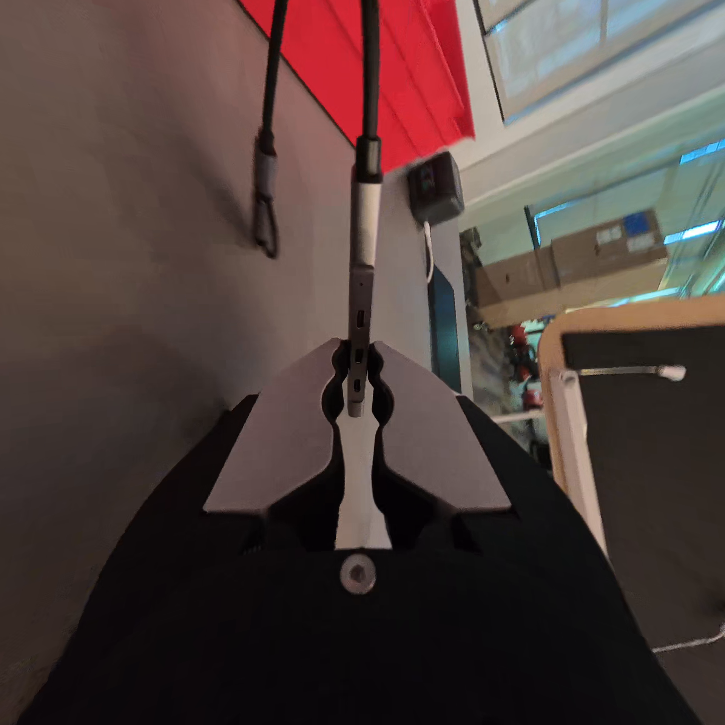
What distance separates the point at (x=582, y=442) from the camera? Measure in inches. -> 9.8 inches.
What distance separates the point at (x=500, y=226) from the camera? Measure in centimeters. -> 382.3 centimeters.
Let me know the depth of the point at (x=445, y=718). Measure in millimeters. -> 37 millimeters.
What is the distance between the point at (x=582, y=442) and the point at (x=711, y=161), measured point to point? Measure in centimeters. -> 485.0 centimeters.
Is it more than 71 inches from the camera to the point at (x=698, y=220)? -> Yes.
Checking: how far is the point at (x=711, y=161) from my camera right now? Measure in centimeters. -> 307.3 centimeters.
